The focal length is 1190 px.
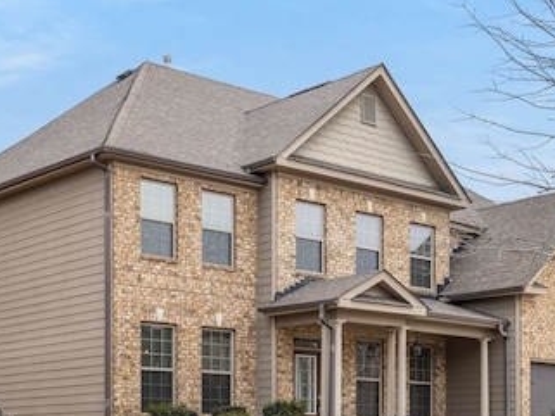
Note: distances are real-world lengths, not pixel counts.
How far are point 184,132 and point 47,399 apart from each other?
6.46 metres

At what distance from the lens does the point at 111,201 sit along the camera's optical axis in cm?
2338

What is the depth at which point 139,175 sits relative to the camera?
24.0 meters

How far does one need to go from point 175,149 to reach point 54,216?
9.77 ft

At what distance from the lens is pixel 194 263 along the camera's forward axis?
24770 millimetres

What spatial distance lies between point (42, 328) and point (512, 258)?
473 inches

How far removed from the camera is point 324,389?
25.1 metres

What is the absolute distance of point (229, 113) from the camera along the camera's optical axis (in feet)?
94.6

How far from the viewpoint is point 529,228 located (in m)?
31.5

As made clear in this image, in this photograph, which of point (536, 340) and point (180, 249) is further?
point (536, 340)

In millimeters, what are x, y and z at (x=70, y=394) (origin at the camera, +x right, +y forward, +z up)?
(-4217, 23989, -3795)

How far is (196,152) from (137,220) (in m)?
2.35

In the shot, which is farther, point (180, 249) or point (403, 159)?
point (403, 159)

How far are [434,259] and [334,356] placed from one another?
6.60 metres

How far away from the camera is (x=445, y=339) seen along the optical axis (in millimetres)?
30204

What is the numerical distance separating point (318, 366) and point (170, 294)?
4377mm

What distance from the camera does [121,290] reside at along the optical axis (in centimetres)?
2334

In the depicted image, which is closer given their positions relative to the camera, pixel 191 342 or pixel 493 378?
pixel 191 342

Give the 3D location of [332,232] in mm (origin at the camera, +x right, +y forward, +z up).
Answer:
(1258, 27141, -553)

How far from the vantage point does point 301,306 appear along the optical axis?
80.5 ft

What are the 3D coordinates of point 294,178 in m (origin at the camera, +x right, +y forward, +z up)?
(0.38, 26.38, 0.65)
